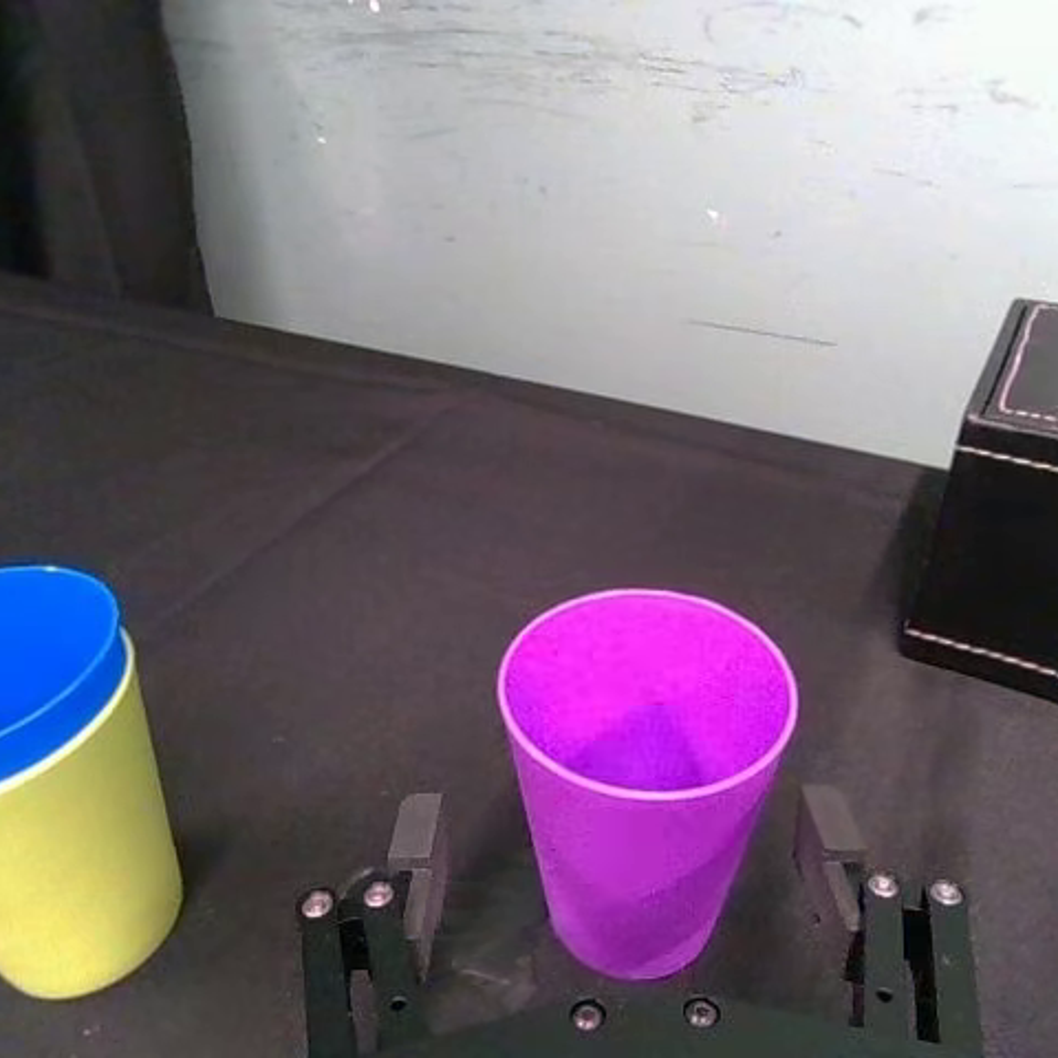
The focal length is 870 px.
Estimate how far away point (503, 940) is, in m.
0.224
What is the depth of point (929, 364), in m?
0.655
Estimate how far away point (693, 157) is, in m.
0.664
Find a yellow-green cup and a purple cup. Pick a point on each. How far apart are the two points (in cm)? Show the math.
Yellow-green cup: pixel (7, 787), depth ≈ 16.4 cm
Purple cup: pixel (649, 704), depth ≈ 22.6 cm
Gap across the image ≈ 12.8 cm
Depth gap = 22.6 - 16.4 = 6.2 cm
Total distance = sqrt(gap across the image^2 + depth gap^2) = sqrt(12.8^2 + 6.2^2) = 14.2 cm
